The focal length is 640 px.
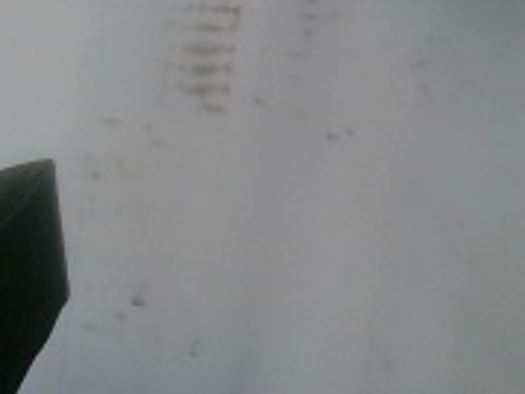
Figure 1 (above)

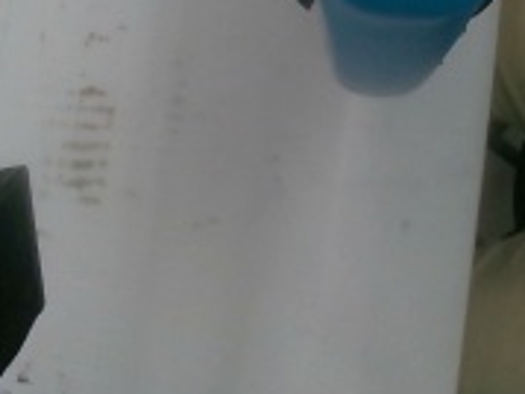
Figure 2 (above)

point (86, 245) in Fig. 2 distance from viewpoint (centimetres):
39
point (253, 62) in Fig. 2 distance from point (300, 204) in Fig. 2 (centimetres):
9
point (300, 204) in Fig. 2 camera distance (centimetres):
38
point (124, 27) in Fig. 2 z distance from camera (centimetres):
39
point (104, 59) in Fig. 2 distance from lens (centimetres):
39
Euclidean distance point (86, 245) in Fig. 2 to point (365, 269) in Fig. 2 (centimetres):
17
